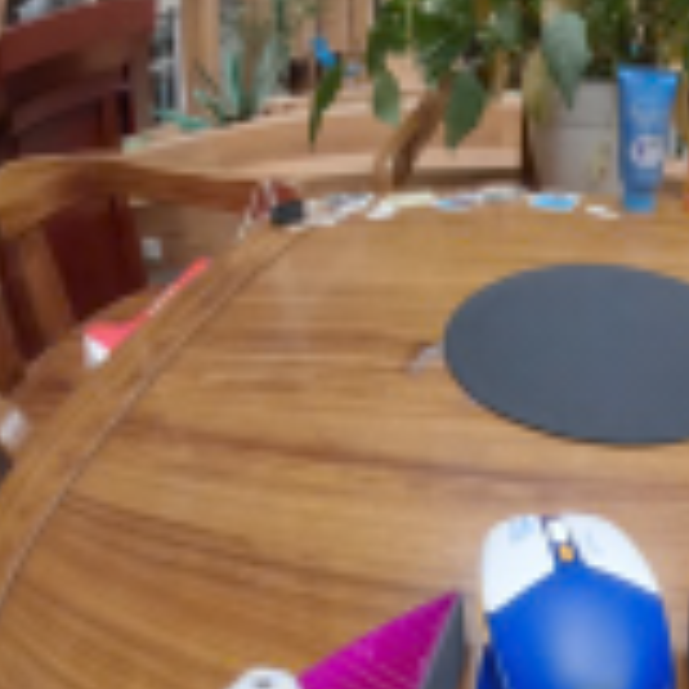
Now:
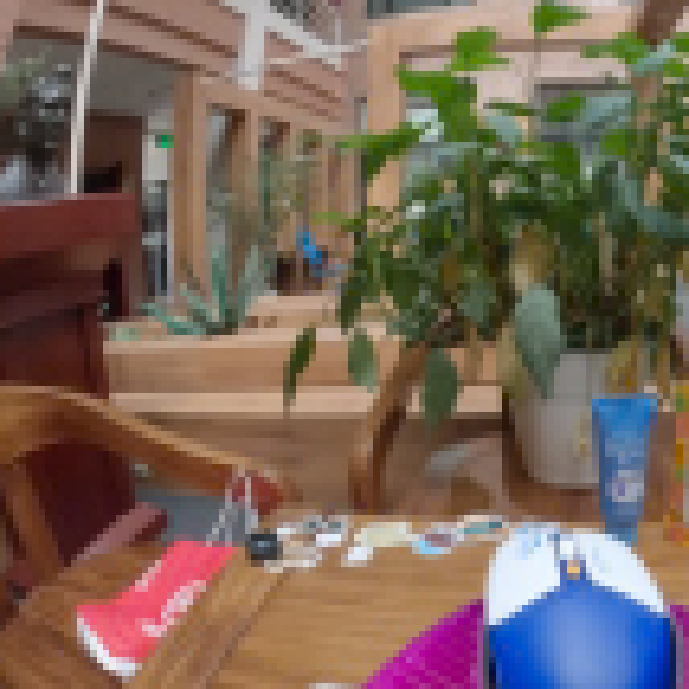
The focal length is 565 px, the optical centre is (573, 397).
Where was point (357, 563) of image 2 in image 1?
[381, 217]
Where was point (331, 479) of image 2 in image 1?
hidden
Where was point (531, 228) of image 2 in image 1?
out of view
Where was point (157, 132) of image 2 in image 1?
out of view
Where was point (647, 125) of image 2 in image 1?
out of view
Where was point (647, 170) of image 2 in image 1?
out of view
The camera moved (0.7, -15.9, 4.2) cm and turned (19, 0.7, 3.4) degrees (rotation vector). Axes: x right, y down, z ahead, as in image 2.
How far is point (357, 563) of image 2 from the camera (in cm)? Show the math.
Match in image 1: (381, 217)
Lens distortion: too large to triangulate
Depth ≈ 53.4 cm
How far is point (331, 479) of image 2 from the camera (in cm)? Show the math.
Match in image 1: hidden, so can't triangulate
Depth ≈ 160.3 cm
